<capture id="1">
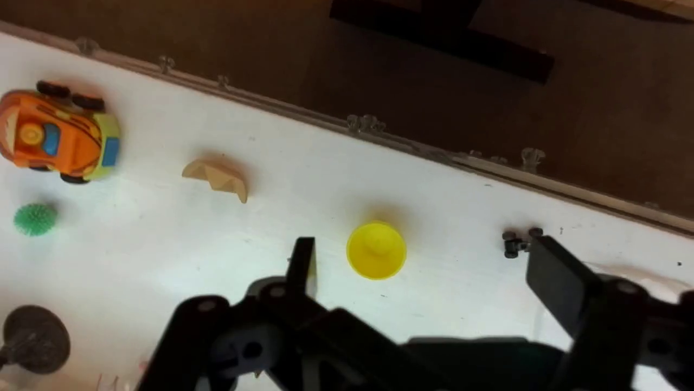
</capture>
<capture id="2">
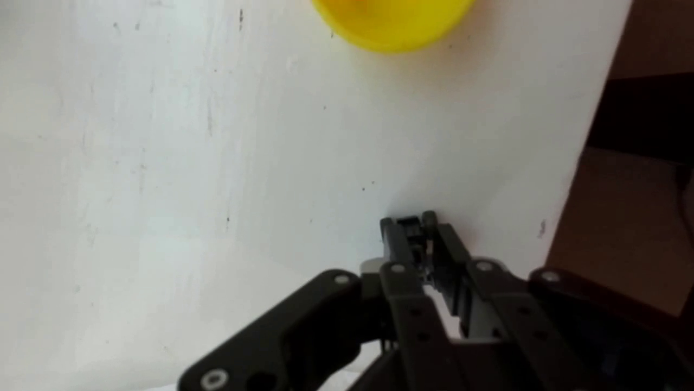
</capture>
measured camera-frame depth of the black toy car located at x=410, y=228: 0.173 meters.
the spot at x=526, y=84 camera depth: 0.163 meters.
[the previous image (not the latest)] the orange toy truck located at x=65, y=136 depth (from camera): 0.390 meters.
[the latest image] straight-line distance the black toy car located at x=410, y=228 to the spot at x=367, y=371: 0.091 meters.
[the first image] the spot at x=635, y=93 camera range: 0.996 meters.
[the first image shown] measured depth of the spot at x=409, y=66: 1.060 meters.
